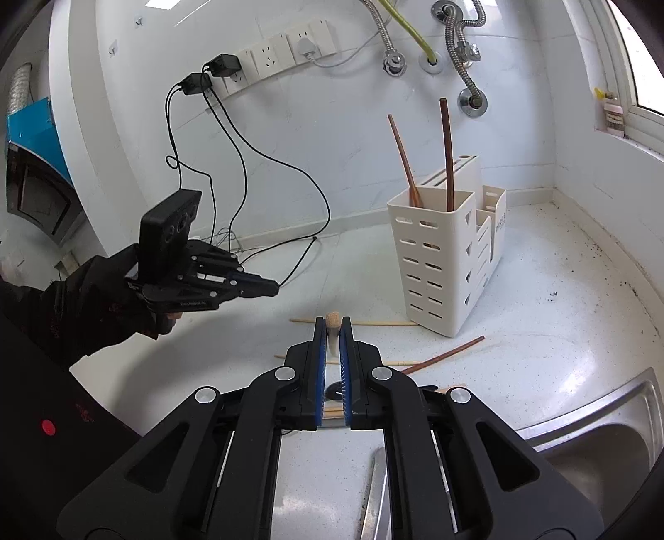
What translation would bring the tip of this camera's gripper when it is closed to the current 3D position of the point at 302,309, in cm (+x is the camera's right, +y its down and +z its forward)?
(-4.7, 4.0, 28.5)

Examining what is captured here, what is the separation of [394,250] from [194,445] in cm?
46.7

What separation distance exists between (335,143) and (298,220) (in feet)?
0.706

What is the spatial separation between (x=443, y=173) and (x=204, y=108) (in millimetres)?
558

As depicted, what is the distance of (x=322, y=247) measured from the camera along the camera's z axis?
1.874ft

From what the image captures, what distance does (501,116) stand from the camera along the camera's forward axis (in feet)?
1.241

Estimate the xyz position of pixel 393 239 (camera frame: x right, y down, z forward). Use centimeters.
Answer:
(12.8, -4.8, 51.0)

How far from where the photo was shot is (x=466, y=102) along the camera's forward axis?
0.378 meters

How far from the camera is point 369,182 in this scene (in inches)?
21.15

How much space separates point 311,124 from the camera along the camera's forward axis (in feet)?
1.579

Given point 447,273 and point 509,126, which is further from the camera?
point 509,126

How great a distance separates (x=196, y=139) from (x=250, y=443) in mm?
688

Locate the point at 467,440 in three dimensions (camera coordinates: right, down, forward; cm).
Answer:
(3.1, 4.1, 4.2)

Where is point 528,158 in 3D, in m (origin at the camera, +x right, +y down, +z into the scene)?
(0.446, -0.234, 0.410)

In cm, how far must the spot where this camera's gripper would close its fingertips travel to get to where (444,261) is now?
14.7

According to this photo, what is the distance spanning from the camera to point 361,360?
0.086 meters

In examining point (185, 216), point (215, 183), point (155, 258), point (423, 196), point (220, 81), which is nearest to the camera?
point (155, 258)

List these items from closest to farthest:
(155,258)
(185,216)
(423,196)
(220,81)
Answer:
1. (155,258)
2. (185,216)
3. (423,196)
4. (220,81)

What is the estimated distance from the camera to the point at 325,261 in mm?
517

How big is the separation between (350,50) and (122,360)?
840 mm

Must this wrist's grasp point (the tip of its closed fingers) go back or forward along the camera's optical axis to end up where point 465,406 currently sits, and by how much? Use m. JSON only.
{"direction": "back", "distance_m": 0.076}

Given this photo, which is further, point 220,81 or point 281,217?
point 281,217

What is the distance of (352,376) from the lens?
3.00 inches

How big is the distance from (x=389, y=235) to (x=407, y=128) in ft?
0.751

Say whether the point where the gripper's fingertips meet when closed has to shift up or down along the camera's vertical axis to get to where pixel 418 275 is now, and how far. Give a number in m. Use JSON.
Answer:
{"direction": "up", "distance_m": 0.023}

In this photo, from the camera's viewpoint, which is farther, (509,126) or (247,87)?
(247,87)

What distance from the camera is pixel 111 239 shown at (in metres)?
0.543
